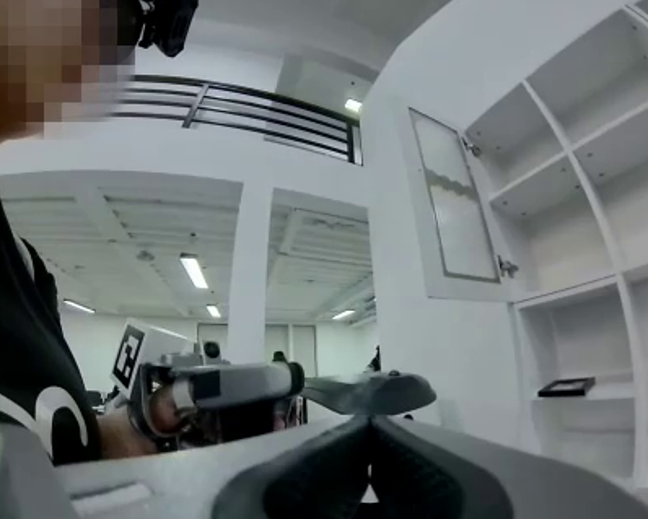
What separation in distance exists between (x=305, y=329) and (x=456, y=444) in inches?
214.68

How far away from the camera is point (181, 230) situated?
2714mm

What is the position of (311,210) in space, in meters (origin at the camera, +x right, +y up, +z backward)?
(-0.106, 0.409, -2.085)

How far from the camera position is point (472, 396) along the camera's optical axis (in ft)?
2.689

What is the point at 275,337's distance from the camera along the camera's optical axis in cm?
505.3

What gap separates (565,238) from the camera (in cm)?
56.4

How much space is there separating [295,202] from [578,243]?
5.963 feet

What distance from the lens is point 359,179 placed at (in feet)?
6.931

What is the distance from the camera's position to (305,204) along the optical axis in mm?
2006

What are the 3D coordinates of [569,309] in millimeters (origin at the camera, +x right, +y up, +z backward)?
(749, -134, -519)

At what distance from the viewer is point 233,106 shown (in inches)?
89.04

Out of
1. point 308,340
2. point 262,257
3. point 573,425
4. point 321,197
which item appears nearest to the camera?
point 573,425

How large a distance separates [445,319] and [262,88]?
3.291 metres

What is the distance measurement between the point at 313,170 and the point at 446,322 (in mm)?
1539

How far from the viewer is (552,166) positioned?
1.515 feet

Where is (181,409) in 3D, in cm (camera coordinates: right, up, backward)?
(-11.5, -11.0, -16.1)

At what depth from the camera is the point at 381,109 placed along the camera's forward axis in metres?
2.033

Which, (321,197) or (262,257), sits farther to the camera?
(321,197)

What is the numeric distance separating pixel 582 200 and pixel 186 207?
2.861 m

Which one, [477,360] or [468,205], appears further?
[477,360]

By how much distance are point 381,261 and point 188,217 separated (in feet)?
6.722

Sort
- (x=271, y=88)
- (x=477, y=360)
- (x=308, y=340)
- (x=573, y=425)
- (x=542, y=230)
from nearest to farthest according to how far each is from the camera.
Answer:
(x=573, y=425) < (x=542, y=230) < (x=477, y=360) < (x=271, y=88) < (x=308, y=340)

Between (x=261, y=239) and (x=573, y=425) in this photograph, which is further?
(x=261, y=239)
